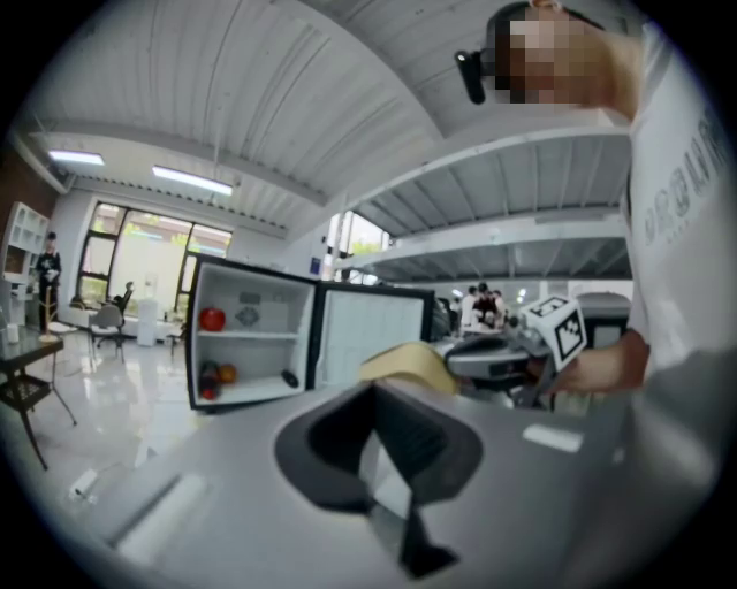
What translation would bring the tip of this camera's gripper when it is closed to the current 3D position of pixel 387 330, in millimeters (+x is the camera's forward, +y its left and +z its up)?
(468, -52, -70)

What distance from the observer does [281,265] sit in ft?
12.667

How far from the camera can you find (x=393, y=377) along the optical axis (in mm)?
198

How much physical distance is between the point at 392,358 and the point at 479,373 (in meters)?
0.113

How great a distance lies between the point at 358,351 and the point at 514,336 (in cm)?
46.8

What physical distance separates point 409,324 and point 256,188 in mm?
3200

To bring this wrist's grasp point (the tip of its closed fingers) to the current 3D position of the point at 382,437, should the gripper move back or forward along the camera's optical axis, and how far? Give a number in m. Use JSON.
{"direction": "back", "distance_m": 0.019}

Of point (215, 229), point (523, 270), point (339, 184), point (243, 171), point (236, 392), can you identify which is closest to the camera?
point (236, 392)

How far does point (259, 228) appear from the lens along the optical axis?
3.414 meters

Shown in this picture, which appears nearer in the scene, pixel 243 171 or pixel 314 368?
pixel 314 368

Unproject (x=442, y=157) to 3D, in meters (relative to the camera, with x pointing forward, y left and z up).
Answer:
(1.297, -0.678, 1.279)

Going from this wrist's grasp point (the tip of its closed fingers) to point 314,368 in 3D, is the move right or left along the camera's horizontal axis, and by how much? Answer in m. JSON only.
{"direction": "left", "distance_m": 0.203}

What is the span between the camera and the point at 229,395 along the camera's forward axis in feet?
1.409

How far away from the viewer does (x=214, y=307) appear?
0.533m

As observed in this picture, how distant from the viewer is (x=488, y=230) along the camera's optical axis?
1007 mm

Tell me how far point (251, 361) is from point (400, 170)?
2.051 m

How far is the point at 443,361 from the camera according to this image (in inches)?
8.28

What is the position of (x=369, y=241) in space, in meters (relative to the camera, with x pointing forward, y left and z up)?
(5.036, 0.018, 1.589)

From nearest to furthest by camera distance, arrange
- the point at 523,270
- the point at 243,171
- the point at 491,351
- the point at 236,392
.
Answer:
the point at 491,351, the point at 236,392, the point at 523,270, the point at 243,171

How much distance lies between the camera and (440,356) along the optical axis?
20.8 centimetres

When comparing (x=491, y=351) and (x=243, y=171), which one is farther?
(x=243, y=171)

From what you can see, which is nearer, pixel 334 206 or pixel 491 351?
pixel 491 351

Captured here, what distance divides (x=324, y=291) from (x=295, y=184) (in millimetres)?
2412

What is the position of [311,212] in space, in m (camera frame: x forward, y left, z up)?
(2.915, 1.061, 1.502)

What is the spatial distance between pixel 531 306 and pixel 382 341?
0.443 meters

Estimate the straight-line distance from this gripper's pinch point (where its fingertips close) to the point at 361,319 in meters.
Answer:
0.480

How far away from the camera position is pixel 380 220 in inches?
50.38
